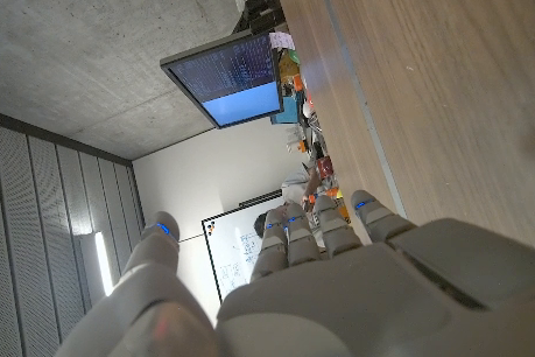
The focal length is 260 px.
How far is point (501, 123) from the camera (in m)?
0.129
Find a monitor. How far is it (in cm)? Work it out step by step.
Location: (222, 71)
Edge pixels: (188, 96), (276, 66)
Apparent span = √((276 - 188)² + (96 - 66)²) = 93 px
Physical span ≈ 36.0 cm
Depth = focal length × physical span / apparent span = 260 × 36.0 / 93 = 100.6 cm
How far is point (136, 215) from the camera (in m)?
2.474
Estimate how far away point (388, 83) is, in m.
0.227
